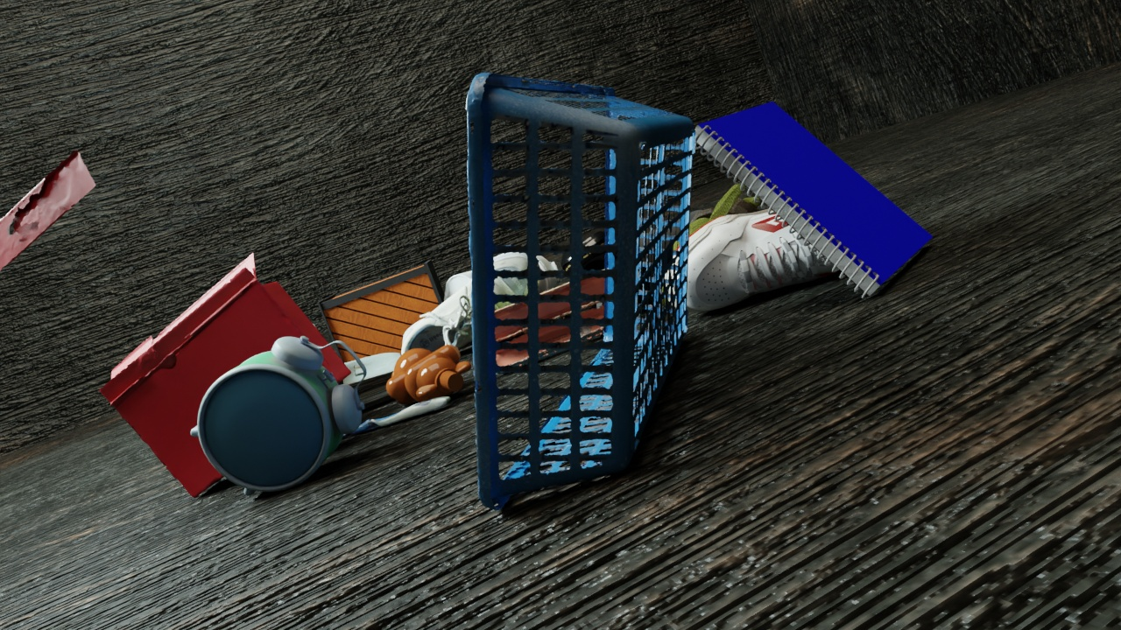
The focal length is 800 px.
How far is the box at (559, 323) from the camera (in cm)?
92.3
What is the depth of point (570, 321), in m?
0.555
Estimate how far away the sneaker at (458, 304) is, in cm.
113.7
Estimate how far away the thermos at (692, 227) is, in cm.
105.9
